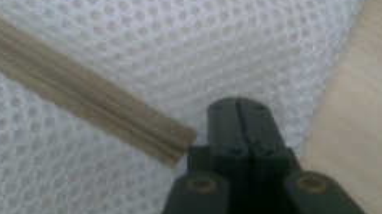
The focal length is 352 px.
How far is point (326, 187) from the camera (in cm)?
6.6
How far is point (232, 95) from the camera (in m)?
0.104
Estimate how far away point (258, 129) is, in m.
0.082
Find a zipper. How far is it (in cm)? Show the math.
Position in the image: (21, 73)
Edges: (7, 74), (30, 36)
Span in pixels = sqrt((30 - 7)^2 + (74 - 36)^2) = 44 px
Physical span ≈ 1.3 cm
Depth = focal length * physical span / span in pixels = 352 * 1.3 / 44 = 10.4 cm
